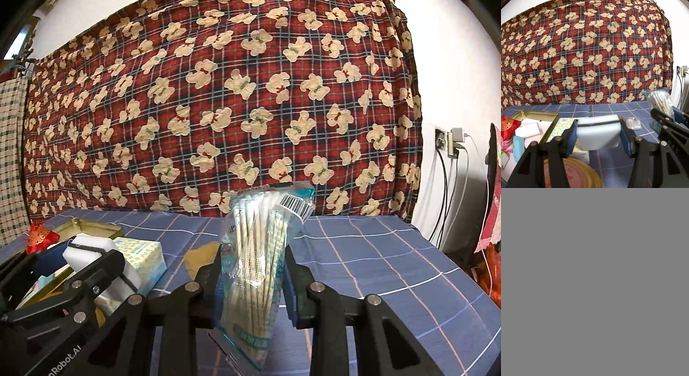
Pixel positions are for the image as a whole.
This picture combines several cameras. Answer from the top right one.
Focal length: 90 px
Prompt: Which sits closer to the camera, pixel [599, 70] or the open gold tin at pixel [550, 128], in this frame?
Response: The open gold tin at pixel [550, 128]

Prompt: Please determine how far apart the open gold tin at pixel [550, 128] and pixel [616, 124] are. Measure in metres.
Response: 0.179 m

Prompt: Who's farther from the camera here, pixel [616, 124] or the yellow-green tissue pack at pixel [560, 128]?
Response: The yellow-green tissue pack at pixel [560, 128]

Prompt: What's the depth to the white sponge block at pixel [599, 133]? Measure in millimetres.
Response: 96 mm

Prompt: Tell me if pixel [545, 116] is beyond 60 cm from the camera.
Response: No

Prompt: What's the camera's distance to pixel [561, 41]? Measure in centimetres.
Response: 37.4 cm

